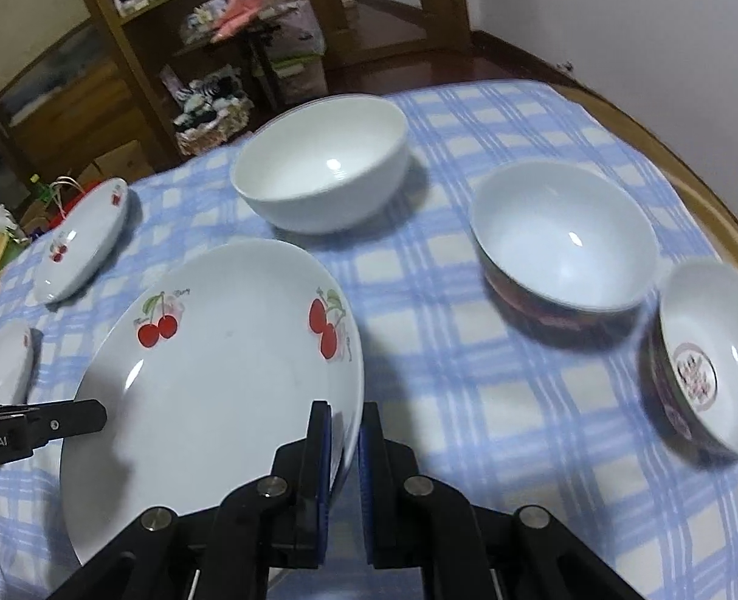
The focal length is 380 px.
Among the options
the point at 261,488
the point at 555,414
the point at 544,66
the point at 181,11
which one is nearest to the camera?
the point at 261,488

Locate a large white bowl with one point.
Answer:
(323,163)

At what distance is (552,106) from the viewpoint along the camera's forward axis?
34.1 centimetres

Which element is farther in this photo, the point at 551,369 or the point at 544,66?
the point at 544,66

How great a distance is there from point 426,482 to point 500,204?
18.2cm

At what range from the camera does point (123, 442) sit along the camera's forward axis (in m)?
0.164

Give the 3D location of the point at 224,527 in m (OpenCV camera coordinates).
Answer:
(-0.027, 0.043, 0.057)

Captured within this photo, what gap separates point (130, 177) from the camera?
1012mm

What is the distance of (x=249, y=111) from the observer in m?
1.236

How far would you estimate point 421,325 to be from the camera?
213 mm

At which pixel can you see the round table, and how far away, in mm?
(556,430), 165 mm

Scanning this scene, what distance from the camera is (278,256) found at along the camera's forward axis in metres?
0.173

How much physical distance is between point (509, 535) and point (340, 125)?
0.310 metres

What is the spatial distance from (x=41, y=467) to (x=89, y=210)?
13.97 inches

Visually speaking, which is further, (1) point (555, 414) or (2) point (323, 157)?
(2) point (323, 157)

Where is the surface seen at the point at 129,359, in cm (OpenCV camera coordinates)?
(-14.4, 3.5, 19.1)

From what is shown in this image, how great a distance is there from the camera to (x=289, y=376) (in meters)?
0.161

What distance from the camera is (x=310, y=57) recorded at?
127.3 centimetres

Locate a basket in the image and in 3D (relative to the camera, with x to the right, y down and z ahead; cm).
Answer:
(210, 114), at (-53.0, -64.4, 109.6)

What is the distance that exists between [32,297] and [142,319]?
0.350 m
